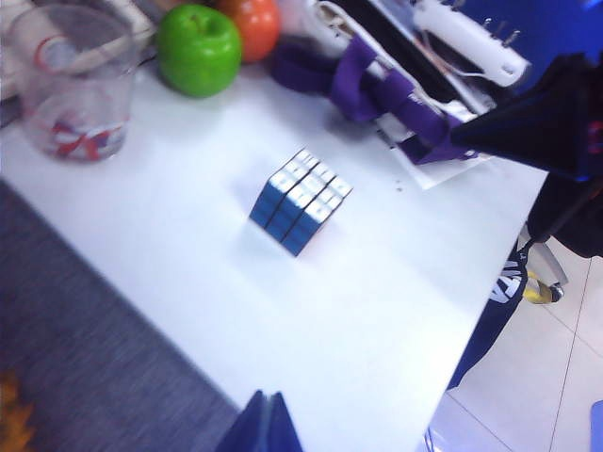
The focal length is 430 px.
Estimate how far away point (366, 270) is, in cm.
40.4
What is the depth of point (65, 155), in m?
0.332
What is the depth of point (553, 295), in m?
1.541
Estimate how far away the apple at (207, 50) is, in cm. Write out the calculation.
Physical size ≈ 7.6 cm
Edges: (157, 50), (241, 50)
Size in the image = 241 − 157 = 84 px
Distance = focal length × physical size / size in the image = 430 × 7.6 / 84 = 38.9 cm
